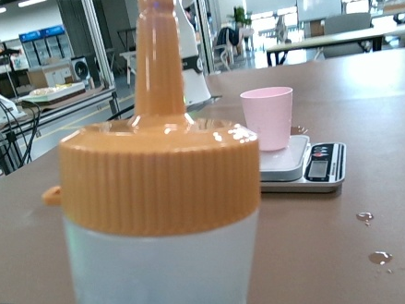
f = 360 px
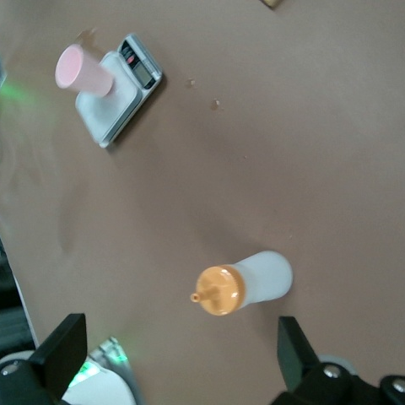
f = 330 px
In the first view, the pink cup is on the right.
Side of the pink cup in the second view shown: left.
